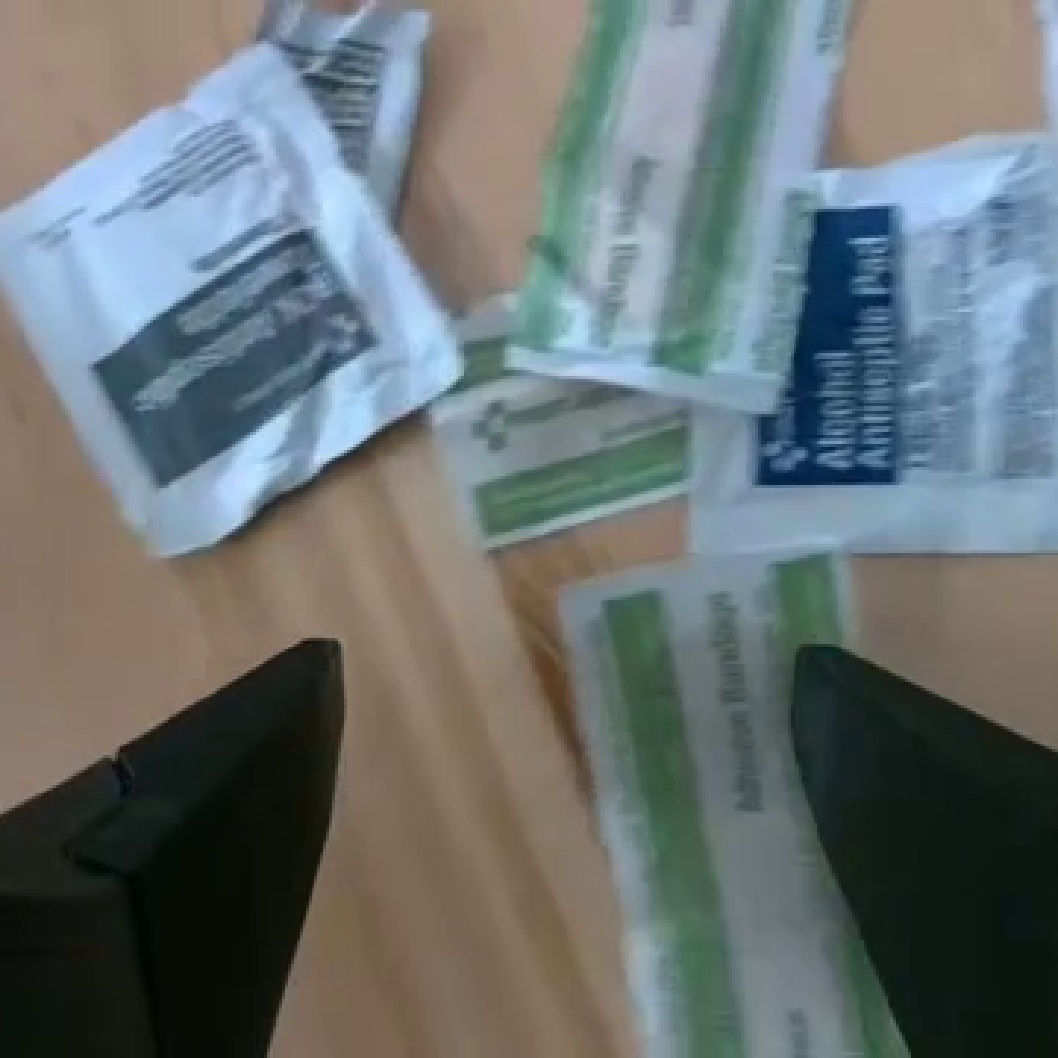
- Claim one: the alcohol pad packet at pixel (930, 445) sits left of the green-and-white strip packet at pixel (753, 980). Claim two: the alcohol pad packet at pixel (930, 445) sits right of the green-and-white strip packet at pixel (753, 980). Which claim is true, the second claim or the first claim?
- the second claim
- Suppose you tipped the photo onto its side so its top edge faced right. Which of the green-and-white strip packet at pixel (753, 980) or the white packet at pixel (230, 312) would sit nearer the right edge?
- the white packet
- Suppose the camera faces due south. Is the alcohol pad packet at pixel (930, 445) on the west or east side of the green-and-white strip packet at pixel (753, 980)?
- west
